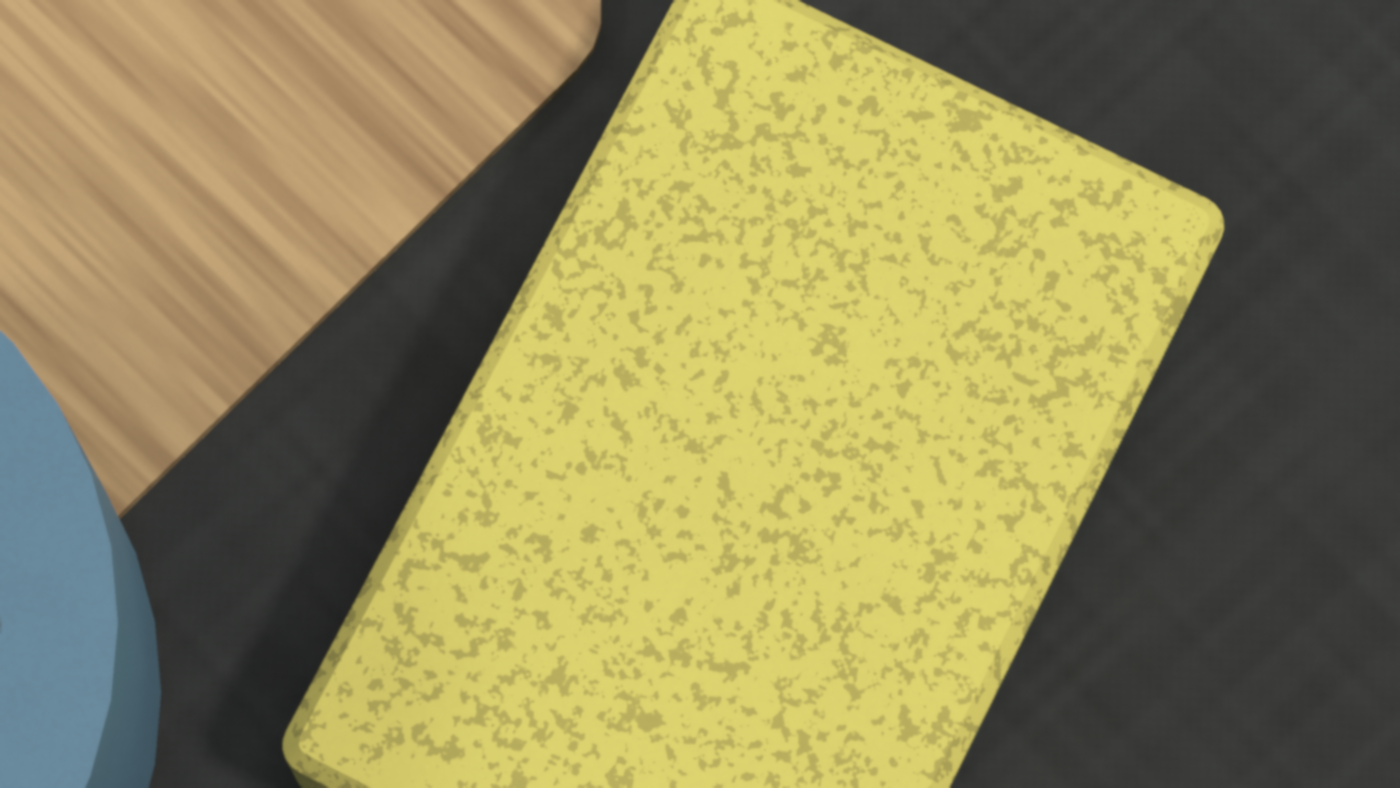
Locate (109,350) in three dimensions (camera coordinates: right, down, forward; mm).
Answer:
(-74, -5, 578)

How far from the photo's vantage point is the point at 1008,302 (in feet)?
1.82

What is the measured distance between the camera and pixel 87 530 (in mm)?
523

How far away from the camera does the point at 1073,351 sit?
1.813 ft

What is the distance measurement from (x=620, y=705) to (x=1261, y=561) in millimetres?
88

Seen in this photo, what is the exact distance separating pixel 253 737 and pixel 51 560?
2.17 inches

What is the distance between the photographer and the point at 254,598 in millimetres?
573

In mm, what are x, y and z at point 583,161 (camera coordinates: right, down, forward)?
(-15, -30, 586)

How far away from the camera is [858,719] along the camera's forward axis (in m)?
0.54

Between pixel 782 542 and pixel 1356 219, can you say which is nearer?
pixel 782 542

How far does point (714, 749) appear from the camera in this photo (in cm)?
54.1

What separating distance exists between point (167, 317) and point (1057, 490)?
0.12 m

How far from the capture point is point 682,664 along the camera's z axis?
0.54m

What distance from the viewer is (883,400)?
0.55m

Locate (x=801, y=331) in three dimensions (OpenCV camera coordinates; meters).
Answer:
(0.012, -0.007, 0.553)

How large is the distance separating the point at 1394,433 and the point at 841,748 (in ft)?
0.29

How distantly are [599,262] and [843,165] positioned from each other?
0.03 m

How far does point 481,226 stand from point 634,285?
37 millimetres

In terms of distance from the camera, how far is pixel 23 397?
1.728 ft

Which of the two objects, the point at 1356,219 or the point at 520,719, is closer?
the point at 520,719
